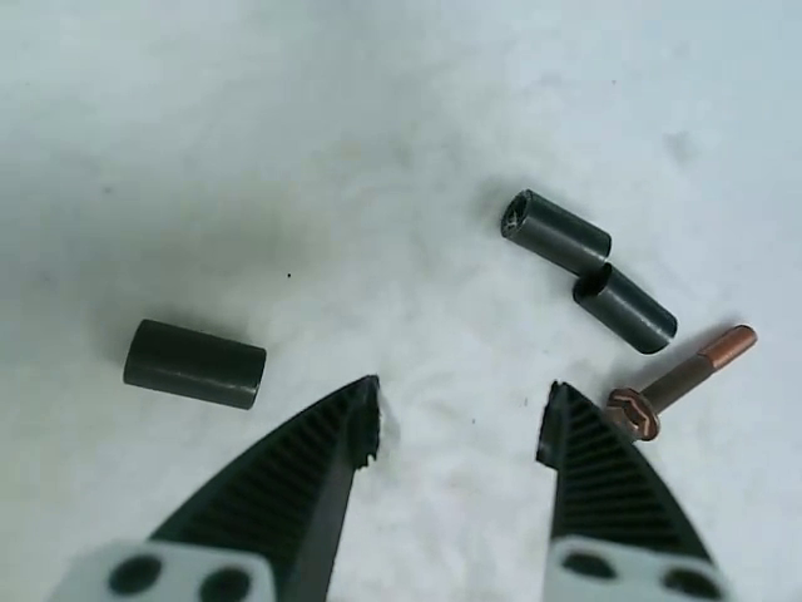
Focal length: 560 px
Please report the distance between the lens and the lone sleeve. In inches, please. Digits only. 5.7
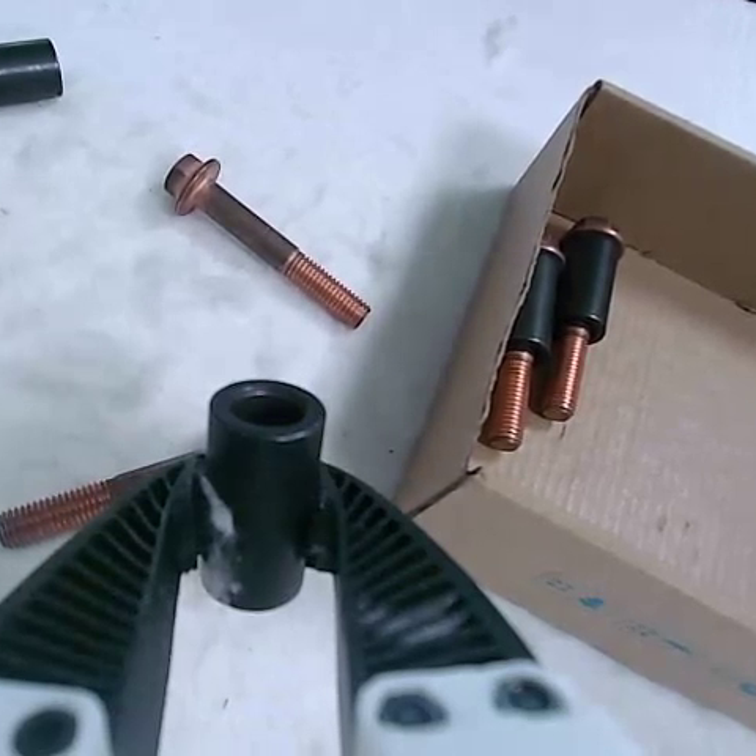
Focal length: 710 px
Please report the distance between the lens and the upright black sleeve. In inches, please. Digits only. 4.7
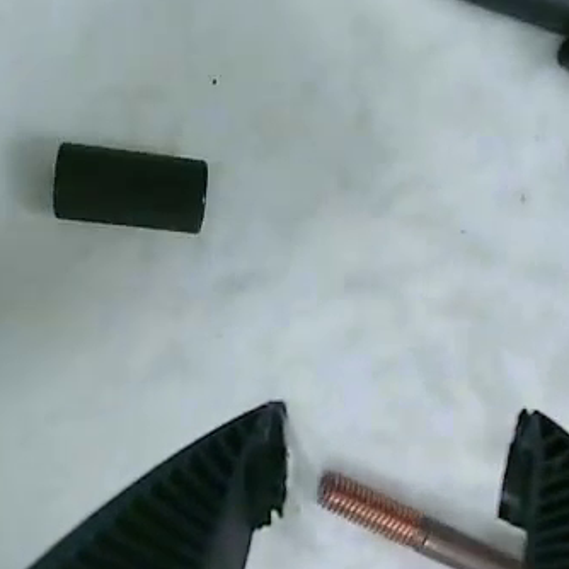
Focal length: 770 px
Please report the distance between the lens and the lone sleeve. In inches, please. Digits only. 6.7
